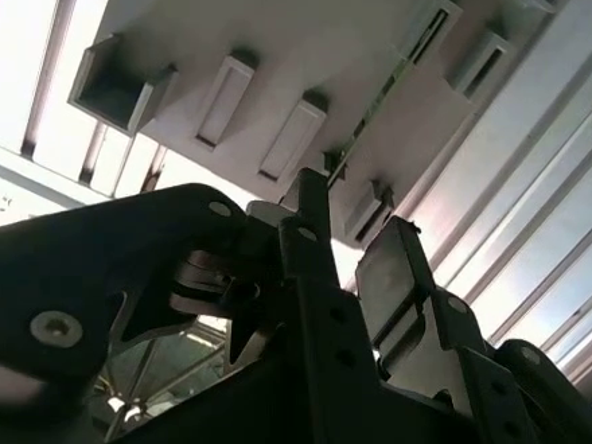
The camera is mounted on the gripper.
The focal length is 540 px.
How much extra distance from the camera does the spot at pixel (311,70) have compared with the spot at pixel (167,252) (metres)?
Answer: about 0.209 m
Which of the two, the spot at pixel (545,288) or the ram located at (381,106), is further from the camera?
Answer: the spot at pixel (545,288)
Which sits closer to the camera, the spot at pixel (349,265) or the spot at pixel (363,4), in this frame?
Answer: the spot at pixel (363,4)
